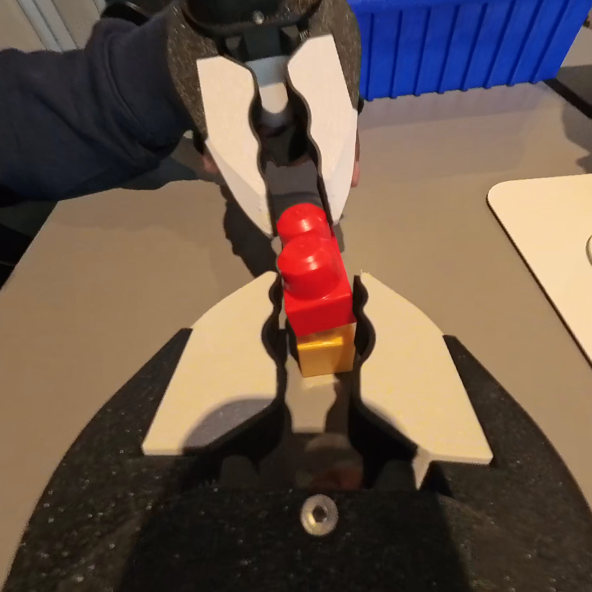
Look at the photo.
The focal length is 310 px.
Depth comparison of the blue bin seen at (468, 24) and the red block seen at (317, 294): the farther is the blue bin.
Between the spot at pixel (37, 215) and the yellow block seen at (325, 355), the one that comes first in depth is the yellow block seen at (325, 355).
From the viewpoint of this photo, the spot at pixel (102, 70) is 26.0cm away.
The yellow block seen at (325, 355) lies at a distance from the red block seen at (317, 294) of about 5.0cm.
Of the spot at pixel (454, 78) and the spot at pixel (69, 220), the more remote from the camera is the spot at pixel (454, 78).
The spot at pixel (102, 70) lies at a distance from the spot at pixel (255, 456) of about 31.8cm.
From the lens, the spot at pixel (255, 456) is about 7.4cm away.
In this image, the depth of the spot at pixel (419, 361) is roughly 8.3cm.
